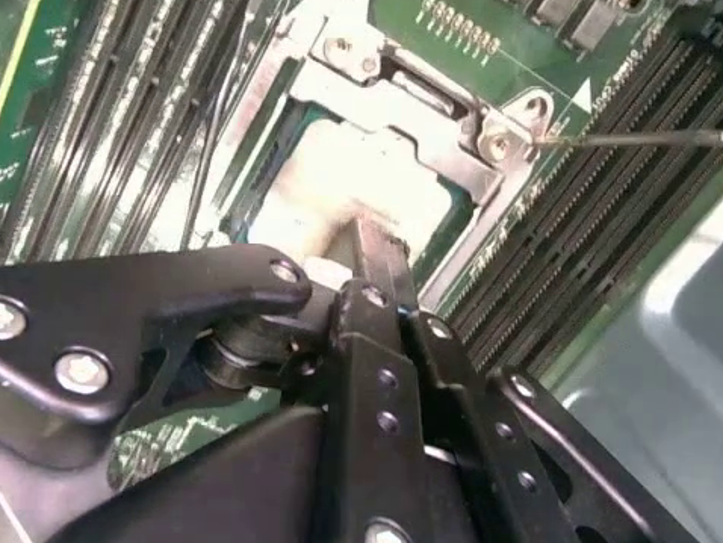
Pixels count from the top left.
Is the surface at (x=443, y=409) less than 8 inches from the camera?
=> yes
Relative to the camera, is the surface at (x=681, y=214) nearer than the surface at (x=415, y=375)?
=> no
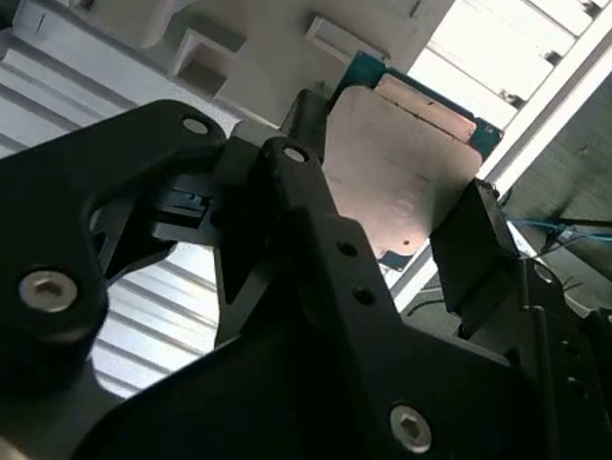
Is the surface at (x=543, y=368) less than 6 inches from the camera?
=> yes
Relative to the camera, is the surface at (x=62, y=15) nearer than the surface at (x=437, y=422)?
=> no
